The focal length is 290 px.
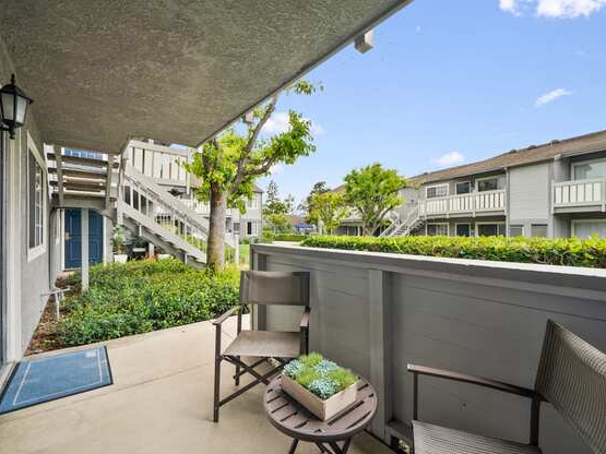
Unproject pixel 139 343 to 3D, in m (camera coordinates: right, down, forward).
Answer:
(-1.99, 1.42, 3.69)

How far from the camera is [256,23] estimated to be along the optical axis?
6.69ft

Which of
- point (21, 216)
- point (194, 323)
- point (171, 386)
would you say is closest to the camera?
point (171, 386)

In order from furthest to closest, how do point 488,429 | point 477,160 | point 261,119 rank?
point 477,160, point 261,119, point 488,429

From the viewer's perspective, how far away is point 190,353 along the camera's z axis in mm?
3395

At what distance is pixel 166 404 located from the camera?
242cm

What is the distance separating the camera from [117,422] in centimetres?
220

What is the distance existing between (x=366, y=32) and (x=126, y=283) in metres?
6.24

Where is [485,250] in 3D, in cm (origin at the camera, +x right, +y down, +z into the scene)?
(221, 28, 344)

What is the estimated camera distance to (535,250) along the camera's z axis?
2983mm

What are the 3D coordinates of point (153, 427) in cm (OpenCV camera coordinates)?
(-106, 143, 214)

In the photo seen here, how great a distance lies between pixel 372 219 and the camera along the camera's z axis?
614 inches

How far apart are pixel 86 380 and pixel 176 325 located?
1.56 meters

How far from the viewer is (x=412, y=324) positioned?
1809 millimetres

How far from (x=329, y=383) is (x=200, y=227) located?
7.05 meters

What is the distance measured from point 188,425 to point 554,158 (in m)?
13.9

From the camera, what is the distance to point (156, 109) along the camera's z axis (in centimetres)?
353

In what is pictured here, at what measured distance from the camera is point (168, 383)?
274 cm

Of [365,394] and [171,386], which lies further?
[171,386]

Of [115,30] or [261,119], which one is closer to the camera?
[115,30]

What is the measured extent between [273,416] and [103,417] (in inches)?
67.3

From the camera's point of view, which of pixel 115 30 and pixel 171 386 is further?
pixel 171 386

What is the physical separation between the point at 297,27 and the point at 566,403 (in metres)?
2.48
